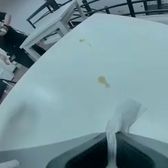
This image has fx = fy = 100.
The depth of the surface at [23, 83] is 36.4 centimeters.
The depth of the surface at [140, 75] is 13.1 centimeters.
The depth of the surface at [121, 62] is 16.3 centimeters.
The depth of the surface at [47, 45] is 317.7 centimeters.
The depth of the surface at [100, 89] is 15.9 centimeters.
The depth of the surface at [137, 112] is 11.4 centimeters.
